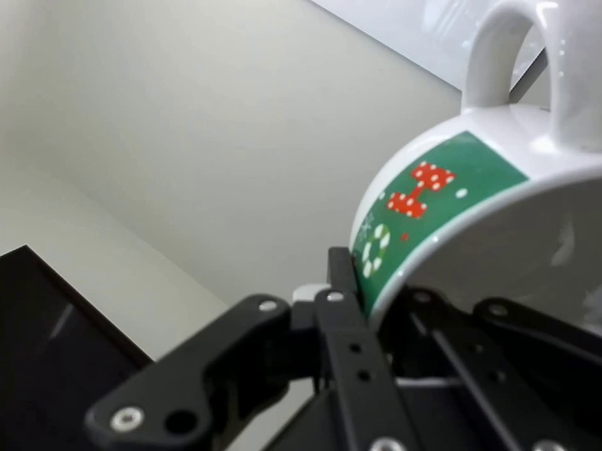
(1) Tell me the distance from the viewpoint to the spot at pixel (244, 51). Reply in plain English.
Solution: Close to 119.7 centimeters.
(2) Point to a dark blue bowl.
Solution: There isn't a dark blue bowl in this view.
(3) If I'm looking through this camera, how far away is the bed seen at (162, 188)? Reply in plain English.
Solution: I can't see the bed here.
